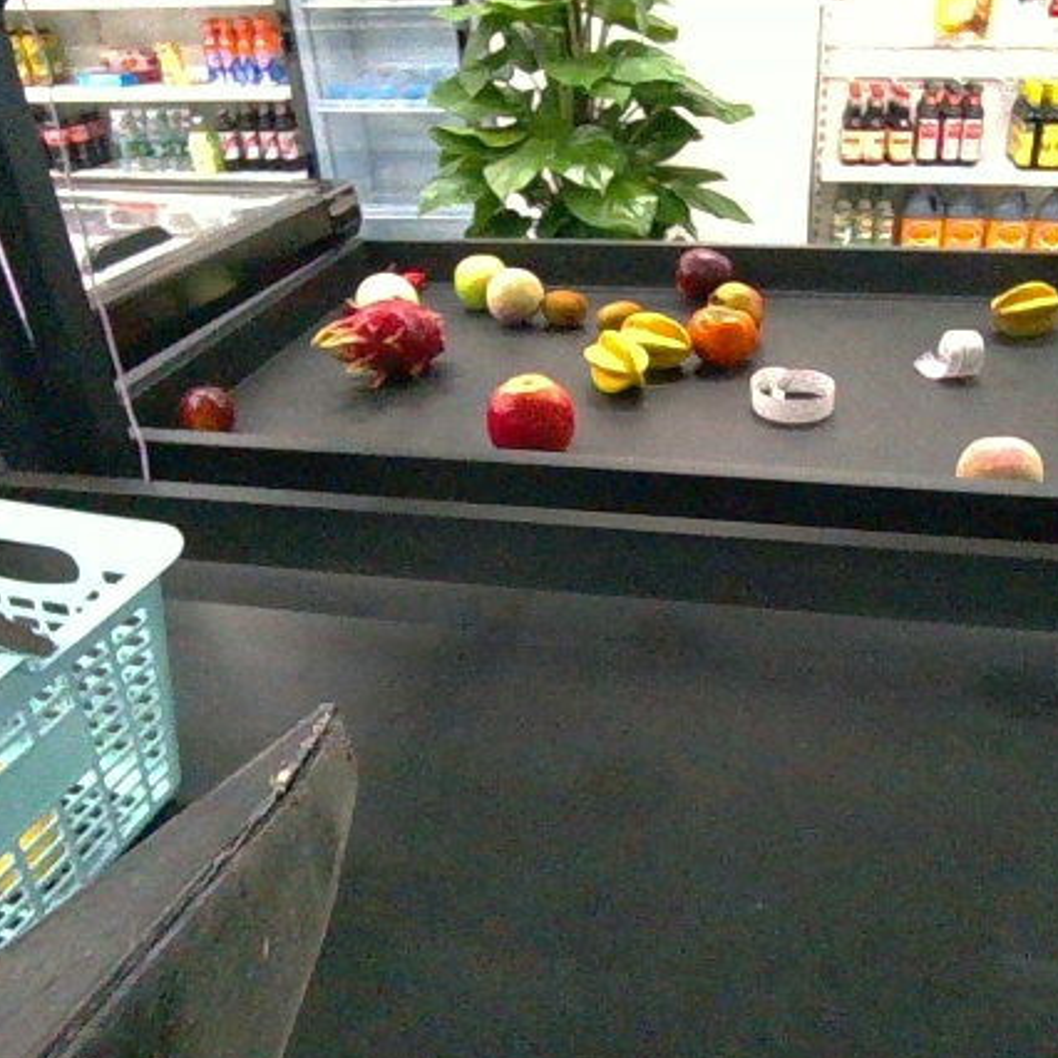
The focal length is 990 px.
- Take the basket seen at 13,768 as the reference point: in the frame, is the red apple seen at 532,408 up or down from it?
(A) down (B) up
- B
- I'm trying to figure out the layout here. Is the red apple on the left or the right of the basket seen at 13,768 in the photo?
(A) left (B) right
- B
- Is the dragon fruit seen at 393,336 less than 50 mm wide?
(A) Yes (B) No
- B
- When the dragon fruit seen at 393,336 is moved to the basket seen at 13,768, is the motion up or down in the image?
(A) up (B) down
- B
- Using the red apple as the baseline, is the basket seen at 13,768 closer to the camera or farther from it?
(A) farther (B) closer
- B
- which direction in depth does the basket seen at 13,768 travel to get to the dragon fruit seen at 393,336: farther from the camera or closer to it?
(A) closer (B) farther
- B
